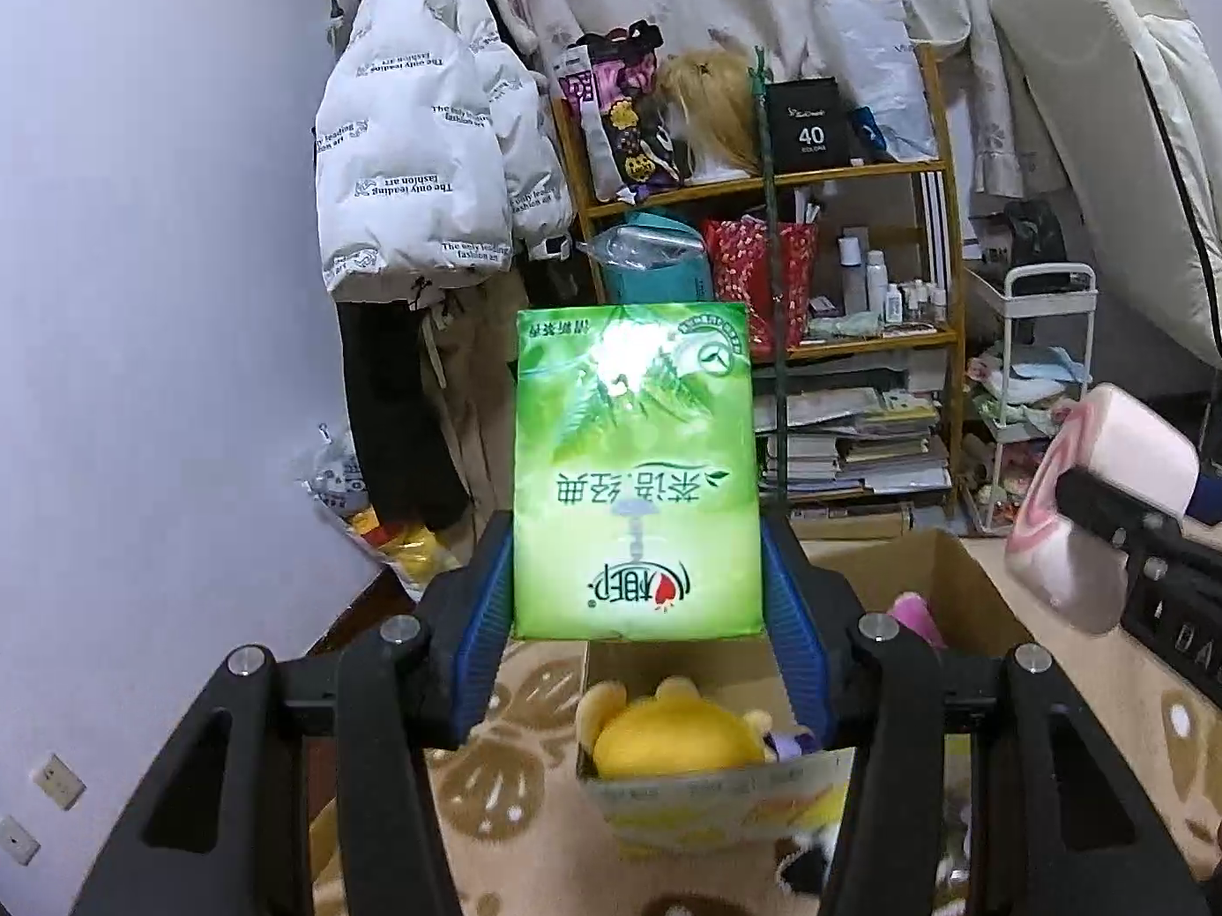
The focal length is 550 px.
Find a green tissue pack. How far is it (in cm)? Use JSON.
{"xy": [633, 471], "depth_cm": 10.8}
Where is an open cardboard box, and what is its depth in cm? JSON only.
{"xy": [955, 568], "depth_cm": 30.3}
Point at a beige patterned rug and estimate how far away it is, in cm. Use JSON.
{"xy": [514, 779], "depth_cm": 31.5}
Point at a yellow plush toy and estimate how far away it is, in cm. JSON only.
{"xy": [673, 735], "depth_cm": 21.2}
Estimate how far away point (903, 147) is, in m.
0.82
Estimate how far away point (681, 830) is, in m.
0.22
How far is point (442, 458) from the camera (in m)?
0.97
